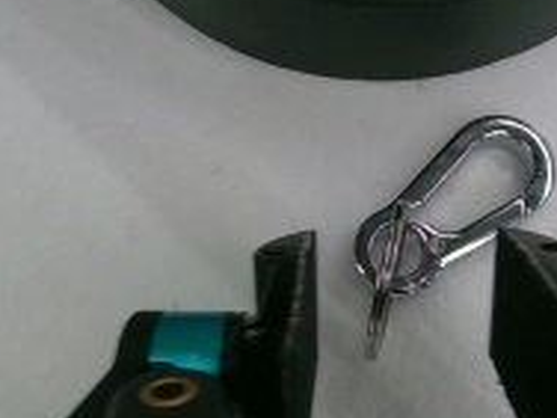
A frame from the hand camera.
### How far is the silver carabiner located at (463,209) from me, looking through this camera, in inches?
5.2

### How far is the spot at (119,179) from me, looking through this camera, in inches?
5.7

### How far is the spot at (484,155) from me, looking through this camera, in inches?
5.3

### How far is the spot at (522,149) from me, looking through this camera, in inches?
5.3

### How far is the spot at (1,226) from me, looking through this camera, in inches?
5.7

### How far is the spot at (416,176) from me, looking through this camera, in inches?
5.2

